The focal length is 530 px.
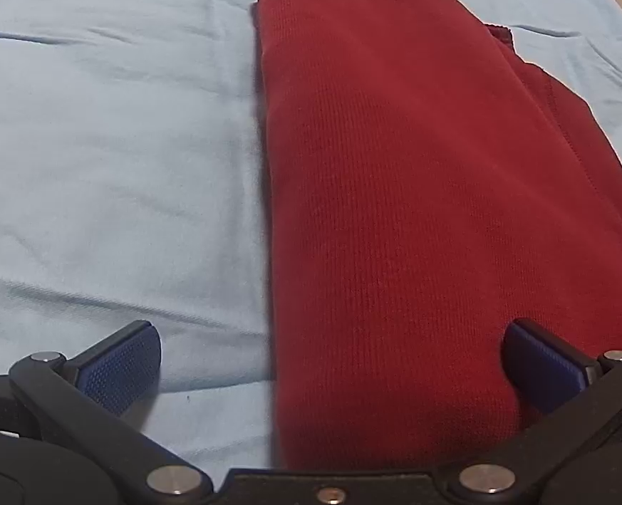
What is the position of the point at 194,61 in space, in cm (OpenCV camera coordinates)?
(-5.6, -9.0, 23.7)

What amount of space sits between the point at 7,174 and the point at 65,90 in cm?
5.0

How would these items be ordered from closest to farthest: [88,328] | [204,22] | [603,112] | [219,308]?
[88,328], [219,308], [204,22], [603,112]

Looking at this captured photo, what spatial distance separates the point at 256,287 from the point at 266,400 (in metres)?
0.045

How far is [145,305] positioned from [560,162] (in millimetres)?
195

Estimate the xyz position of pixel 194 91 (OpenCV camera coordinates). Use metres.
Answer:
(-0.053, -0.071, 0.226)

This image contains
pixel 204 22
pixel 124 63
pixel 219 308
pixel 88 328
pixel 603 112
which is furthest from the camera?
pixel 603 112

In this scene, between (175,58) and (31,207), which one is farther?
(175,58)

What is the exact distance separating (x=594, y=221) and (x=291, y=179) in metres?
0.145

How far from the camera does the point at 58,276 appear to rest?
0.520 feet

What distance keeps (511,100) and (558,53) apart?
241 mm

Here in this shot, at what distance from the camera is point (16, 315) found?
0.478ft

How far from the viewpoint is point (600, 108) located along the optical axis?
38.7 cm

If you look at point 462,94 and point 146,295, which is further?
point 462,94

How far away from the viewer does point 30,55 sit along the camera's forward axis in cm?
20.0

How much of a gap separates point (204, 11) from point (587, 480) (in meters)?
0.275

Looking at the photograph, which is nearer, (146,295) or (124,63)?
(146,295)

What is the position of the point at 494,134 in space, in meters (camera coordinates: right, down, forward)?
(0.084, -0.053, 0.228)

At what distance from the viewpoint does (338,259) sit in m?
0.156

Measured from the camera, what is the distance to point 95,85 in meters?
0.207

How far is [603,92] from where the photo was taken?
15.86 inches

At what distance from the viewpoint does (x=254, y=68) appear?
9.83 inches

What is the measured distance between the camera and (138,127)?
203mm
